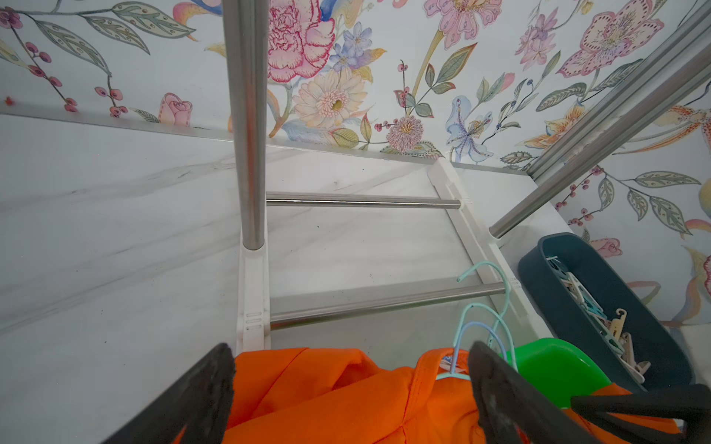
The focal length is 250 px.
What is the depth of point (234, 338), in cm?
26.7
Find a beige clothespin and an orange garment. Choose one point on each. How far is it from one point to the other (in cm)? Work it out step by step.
Beige clothespin: at (618, 322), depth ~ 42.5 cm
Orange garment: at (309, 395), depth ~ 16.8 cm
Difference in the image plane ~ 48.7 cm
Depth difference = 42.5 - 16.8 = 25.7 cm
Total distance = sqrt(difference in the image plane**2 + depth difference**2) = sqrt(48.7**2 + 25.7**2) = 55.1 cm
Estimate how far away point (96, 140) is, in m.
0.357
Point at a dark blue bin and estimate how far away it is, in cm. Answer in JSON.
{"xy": [571, 326], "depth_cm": 38.2}
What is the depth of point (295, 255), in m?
0.345
